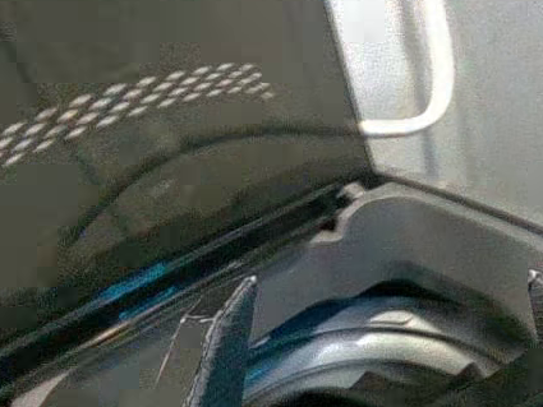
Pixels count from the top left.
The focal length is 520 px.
the drum @ 349,354 z distance from camera (inches): 18.9
estimated depth of point 111,254 (inches): 15.5
straight-line distance point 206,118 to the drum @ 349,354 (inches): 10.0
